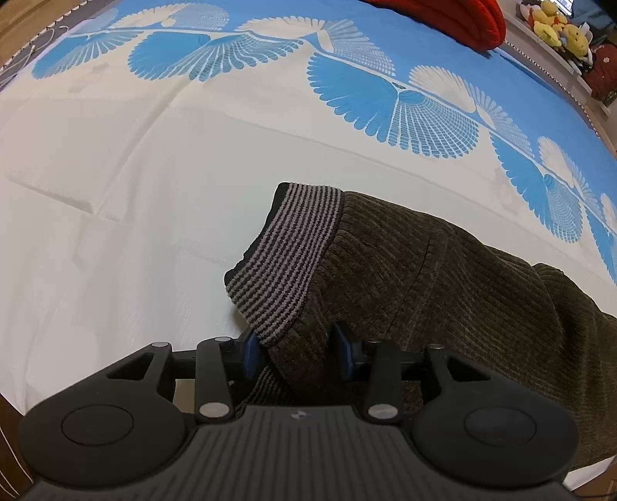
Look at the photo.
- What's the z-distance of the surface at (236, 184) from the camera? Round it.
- roughly 24 cm
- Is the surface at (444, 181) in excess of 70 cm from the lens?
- no
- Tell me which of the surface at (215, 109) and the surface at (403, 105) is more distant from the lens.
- the surface at (403, 105)
